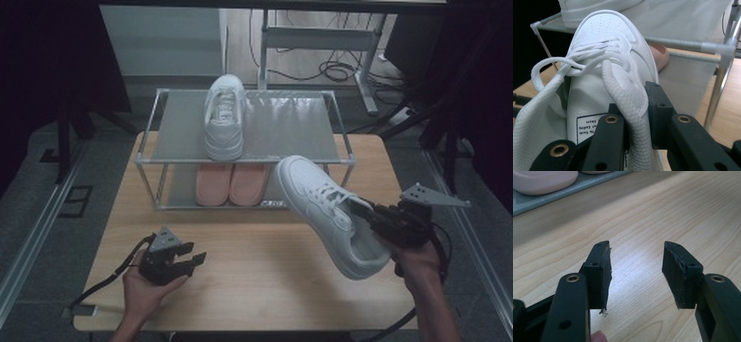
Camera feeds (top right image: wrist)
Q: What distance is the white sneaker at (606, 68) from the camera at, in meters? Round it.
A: Roughly 0.09 m.
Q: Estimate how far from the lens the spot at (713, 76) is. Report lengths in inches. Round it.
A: Estimated at 16 in.
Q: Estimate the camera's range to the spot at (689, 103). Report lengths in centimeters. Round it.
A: Roughly 36 cm.
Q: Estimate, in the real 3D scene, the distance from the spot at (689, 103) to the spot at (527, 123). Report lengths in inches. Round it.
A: It comes to 14 in.
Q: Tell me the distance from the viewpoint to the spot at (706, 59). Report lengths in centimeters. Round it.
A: Depth: 47 cm.
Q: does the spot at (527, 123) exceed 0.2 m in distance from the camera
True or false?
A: False
